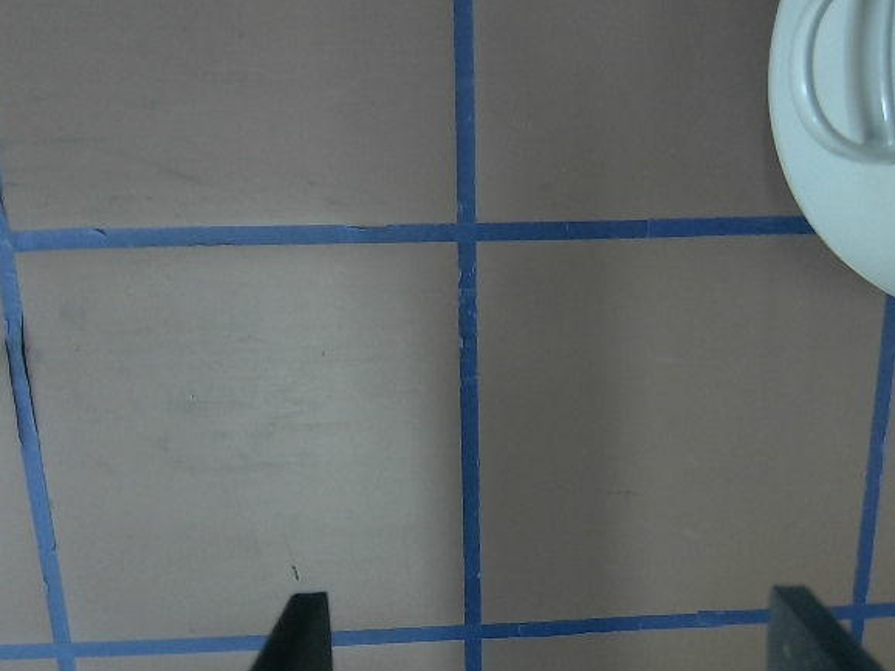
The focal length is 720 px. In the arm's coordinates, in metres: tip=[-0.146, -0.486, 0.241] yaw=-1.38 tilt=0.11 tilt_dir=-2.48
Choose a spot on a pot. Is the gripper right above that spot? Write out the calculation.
Pot: pixel (869, 205)
Going straight down, the gripper lands at: (488, 365)
Offset right in the picture: about 0.154 m
Offset up in the picture: about 0.085 m
Picture right, in the arm's axes = (cos(yaw), sin(yaw)) = (cos(-1.38), sin(-1.38)) = (0.190, -0.982)
Picture up, in the arm's axes = (-sin(yaw), cos(yaw)) = (0.982, 0.190)
Move = offset right * picture right + offset up * picture up = 0.154 * (0.190, -0.982) + 0.085 * (0.982, 0.190) = (0.113, -0.135) m
Target = tip + move = (-0.146, -0.486) + (0.113, -0.135) = (-0.033, -0.621) m
Distance to move = sqrt(0.113^2 + (-0.135)^2) = 0.176 m
Lined up (within 0.02 m)? 0.176 >= 0.02, so no
